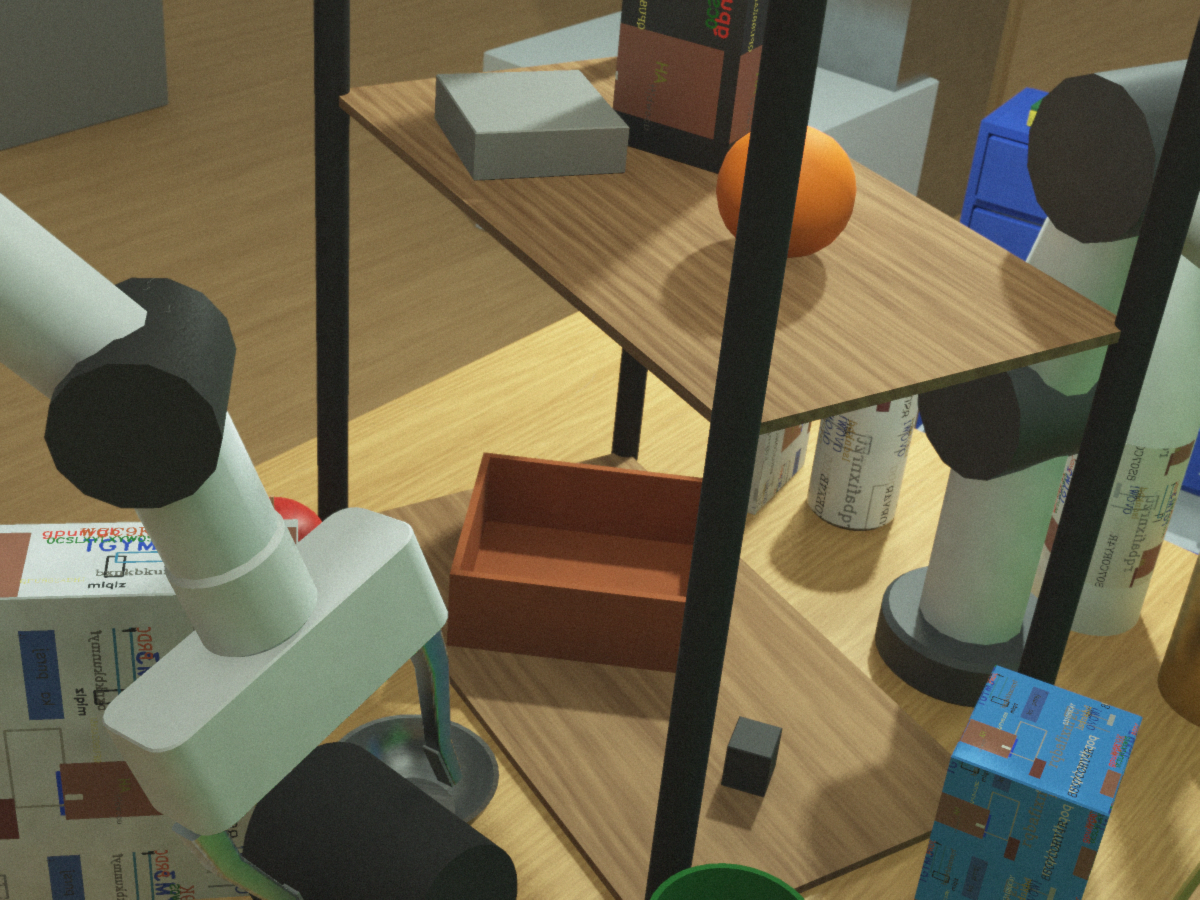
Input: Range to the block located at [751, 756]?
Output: 946 millimeters
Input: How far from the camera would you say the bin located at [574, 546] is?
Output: 1149 millimeters
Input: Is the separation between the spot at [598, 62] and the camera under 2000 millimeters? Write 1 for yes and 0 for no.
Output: 1
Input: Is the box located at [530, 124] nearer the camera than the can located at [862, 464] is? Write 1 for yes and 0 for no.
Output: 1
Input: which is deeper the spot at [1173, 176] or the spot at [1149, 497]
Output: The spot at [1149, 497]
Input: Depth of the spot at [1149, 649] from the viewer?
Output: 1119 millimeters
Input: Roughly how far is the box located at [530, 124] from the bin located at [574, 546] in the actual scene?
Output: 352 millimeters
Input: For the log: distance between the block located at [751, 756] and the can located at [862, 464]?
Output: 300 millimeters
